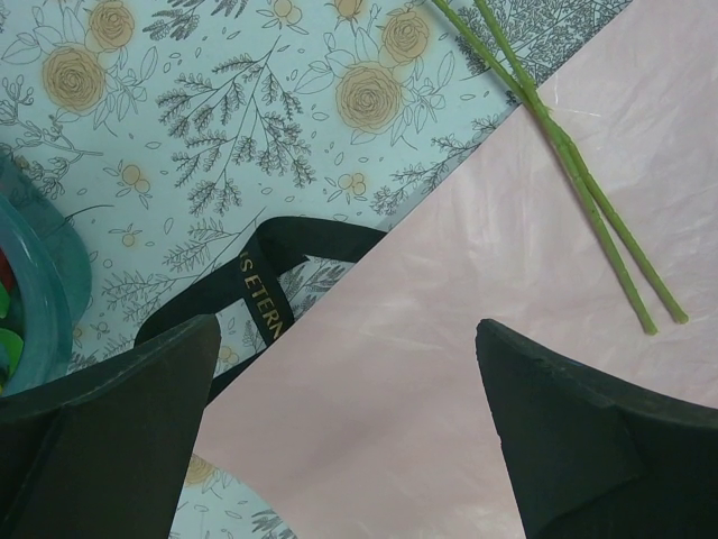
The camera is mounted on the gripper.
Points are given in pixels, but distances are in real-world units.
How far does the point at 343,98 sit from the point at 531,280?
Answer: Looks like 162 mm.
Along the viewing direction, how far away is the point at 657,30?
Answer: Estimated at 246 mm.
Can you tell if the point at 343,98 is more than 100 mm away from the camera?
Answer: yep
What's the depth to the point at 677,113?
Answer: Roughly 256 mm.
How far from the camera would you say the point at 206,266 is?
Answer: Looks like 290 mm.
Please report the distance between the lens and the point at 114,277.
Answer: I'd say 294 mm.
